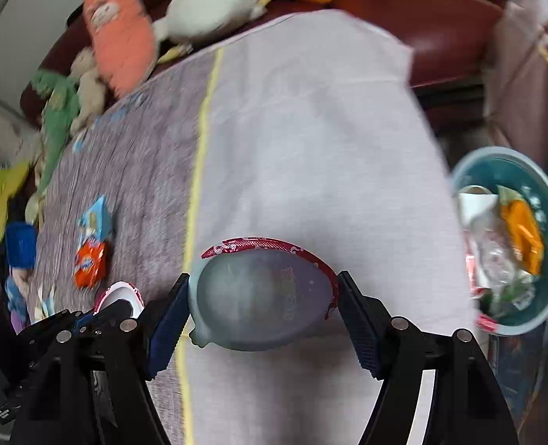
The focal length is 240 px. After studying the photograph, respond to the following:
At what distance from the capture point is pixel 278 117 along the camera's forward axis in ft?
0.84

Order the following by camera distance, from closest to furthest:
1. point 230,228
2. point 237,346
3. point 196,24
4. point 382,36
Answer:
1. point 237,346
2. point 230,228
3. point 382,36
4. point 196,24

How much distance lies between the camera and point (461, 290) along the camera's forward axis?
0.467 ft

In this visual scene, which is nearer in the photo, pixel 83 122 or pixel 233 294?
pixel 233 294

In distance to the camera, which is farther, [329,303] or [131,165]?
[131,165]

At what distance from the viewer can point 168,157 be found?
30.9 centimetres

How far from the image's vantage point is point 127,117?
1.390 ft

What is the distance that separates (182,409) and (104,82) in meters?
1.03

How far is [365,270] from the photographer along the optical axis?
177 mm

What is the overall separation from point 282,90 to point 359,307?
0.27 metres

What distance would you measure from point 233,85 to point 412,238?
1.002ft

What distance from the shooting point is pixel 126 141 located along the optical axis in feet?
1.26

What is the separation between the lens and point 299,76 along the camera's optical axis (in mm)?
269

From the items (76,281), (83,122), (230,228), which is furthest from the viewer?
(83,122)

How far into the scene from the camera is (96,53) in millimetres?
532

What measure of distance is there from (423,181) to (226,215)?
0.620 ft

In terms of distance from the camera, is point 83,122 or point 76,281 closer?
point 76,281

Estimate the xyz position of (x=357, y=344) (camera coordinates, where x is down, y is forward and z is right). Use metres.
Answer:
(0.048, 0.083, 0.033)

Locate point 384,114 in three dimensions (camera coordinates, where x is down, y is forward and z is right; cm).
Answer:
(-10.9, 21.1, 11.4)

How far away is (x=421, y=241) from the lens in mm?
167

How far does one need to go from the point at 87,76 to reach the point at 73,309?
2.890 ft

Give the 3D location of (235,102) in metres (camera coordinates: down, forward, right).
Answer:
(-0.161, 0.293, -0.051)

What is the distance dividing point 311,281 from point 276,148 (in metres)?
0.17
